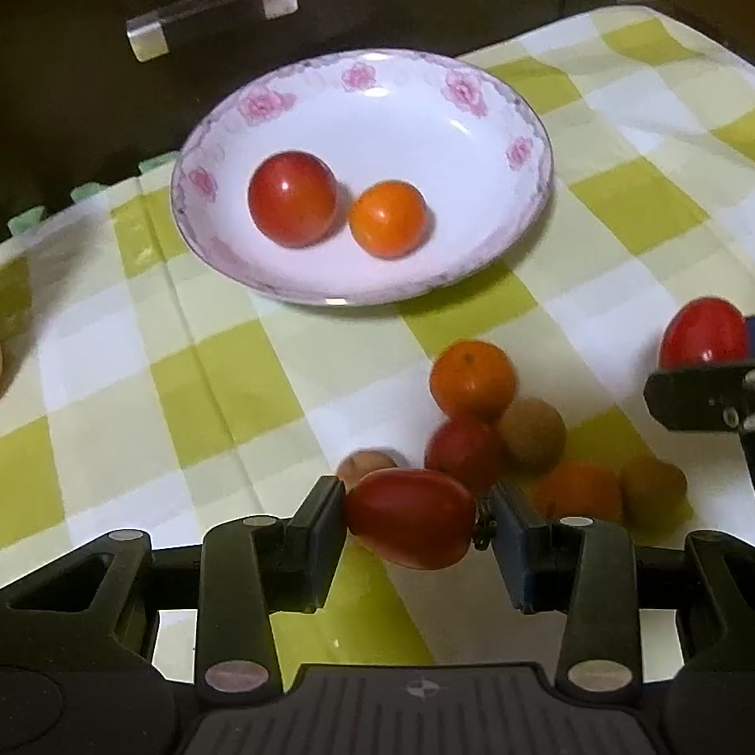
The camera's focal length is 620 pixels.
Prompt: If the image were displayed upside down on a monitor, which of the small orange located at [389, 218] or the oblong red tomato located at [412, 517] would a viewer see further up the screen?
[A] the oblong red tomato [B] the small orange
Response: A

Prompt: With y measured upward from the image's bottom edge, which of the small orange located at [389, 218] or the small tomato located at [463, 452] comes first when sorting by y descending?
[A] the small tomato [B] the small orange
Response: B

